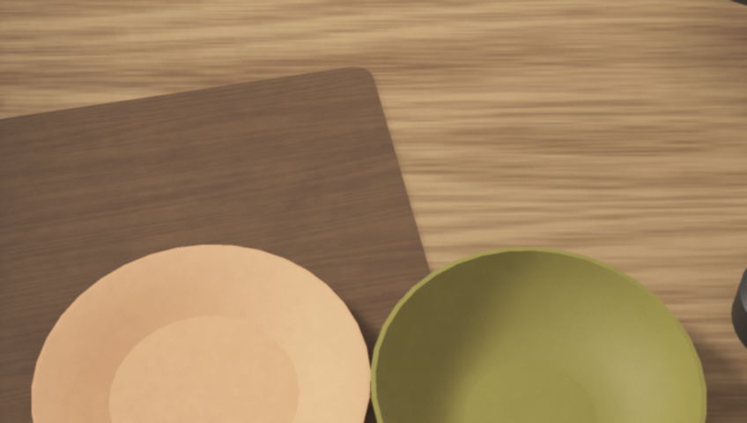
What's the distance to pixel column 195, row 85 from the camera position? A rough figure will do.
Answer:
41 inches.
Camera distance of pixel column 281, row 100? A rough figure will do.
Answer:
40 inches.
what is distance of pixel column 166, row 256 to the camera
A rough figure will do.
Answer:
36 inches.
Find the difference in distance from the camera, pixel column 63, row 108 versus pixel column 91, row 382. A rough figure will do.
Answer:
6 inches.
Tell me the distance between the camera and pixel column 451, row 368. A rough figure will do.
Answer:
34 inches.
does the camera sit more than 20 inches from pixel column 686, row 5
Answer:
Yep.
Between pixel column 451, row 368 and pixel column 63, row 108, how far is it? A rough figure will do.
Answer:
14 inches.
